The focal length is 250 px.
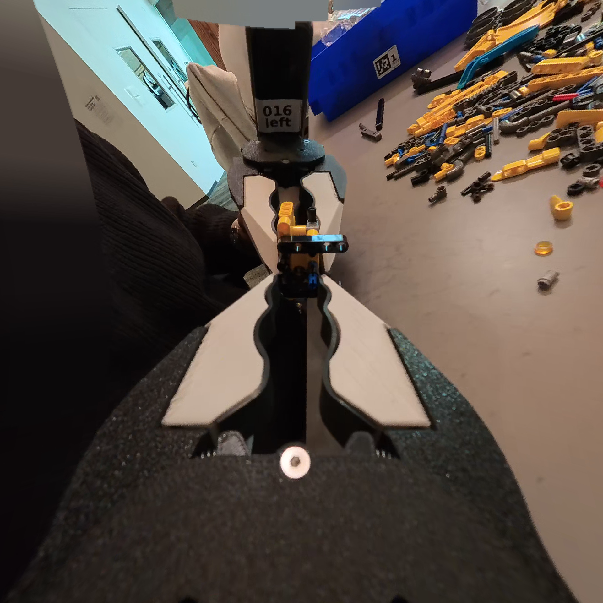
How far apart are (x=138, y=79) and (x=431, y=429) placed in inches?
202.03

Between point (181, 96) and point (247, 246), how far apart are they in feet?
17.83

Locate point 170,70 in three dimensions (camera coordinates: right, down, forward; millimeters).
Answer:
(-2124, -3750, 4107)

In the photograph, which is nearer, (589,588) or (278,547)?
(278,547)

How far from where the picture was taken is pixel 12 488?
0.458 ft

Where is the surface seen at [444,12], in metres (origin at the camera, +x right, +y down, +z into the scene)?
(0.221, -0.448, 0.392)

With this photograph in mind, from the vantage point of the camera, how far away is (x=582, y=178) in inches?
6.31

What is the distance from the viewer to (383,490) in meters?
0.05

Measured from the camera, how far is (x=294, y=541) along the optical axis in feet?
0.14

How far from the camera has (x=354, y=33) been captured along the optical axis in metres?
0.41

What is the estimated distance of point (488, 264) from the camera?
0.17 m

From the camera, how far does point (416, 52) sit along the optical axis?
43.2 centimetres

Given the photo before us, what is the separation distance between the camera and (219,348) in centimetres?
8.5

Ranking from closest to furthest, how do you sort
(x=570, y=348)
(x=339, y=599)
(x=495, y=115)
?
(x=339, y=599) < (x=570, y=348) < (x=495, y=115)

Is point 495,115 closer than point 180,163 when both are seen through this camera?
Yes

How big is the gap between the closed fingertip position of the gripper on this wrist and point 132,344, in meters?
0.16

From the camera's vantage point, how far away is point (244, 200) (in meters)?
0.18

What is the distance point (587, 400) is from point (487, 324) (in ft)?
0.16

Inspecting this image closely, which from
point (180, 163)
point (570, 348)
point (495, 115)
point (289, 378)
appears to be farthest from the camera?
point (180, 163)

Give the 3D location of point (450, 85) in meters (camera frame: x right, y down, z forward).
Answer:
(0.198, -0.287, 0.336)

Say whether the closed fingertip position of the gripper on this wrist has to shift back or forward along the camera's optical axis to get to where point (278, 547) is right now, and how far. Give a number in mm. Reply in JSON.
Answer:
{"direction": "back", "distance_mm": 111}

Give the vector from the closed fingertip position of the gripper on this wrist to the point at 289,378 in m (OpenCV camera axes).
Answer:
(-0.010, 0.077, 0.051)

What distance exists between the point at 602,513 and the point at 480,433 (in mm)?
82

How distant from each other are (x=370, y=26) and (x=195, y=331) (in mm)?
568

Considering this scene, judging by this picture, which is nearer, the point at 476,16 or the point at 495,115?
the point at 495,115

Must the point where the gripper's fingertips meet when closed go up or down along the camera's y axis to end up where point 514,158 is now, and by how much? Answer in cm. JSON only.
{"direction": "up", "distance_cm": 10.2}

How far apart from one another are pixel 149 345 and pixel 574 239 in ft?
1.00
